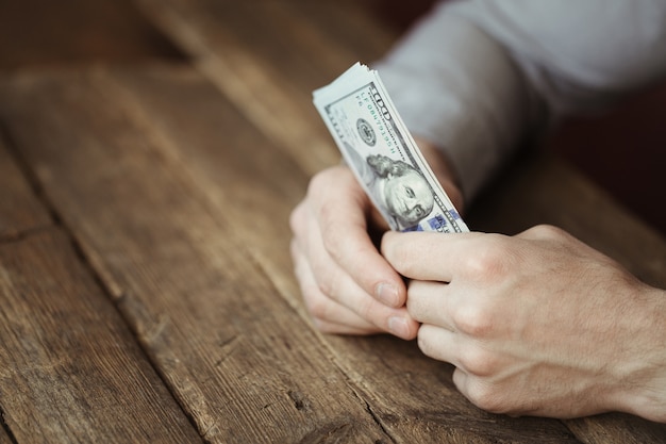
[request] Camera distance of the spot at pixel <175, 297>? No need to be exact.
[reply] ~64cm.
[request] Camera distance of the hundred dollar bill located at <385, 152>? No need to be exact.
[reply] ~58cm.
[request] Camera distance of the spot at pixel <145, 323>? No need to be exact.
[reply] ~62cm.
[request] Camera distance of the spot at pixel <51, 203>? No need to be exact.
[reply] ~70cm.
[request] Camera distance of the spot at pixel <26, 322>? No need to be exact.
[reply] ~59cm.
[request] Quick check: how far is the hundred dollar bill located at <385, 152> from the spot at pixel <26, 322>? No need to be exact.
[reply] ~21cm.
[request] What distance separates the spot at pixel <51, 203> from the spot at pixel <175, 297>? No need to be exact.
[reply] ~12cm.
